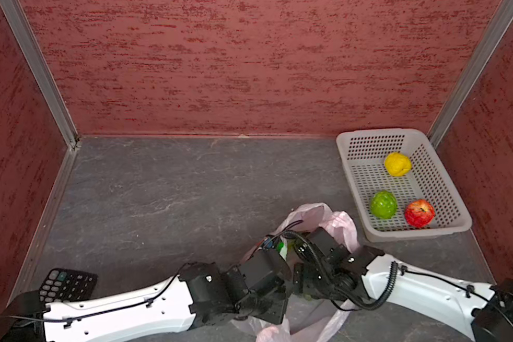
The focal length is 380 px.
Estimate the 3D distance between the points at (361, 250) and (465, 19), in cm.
71.8
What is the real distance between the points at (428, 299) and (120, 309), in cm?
41.8
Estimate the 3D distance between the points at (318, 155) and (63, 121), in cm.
81.5
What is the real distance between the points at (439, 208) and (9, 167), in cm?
111.8
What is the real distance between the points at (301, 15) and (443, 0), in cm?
34.4
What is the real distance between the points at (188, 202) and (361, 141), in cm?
54.4
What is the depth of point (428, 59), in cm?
105.1
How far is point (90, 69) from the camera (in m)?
1.08
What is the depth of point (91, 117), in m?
1.22
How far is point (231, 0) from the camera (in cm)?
91.2
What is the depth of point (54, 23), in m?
0.97
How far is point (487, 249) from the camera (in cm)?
102.5
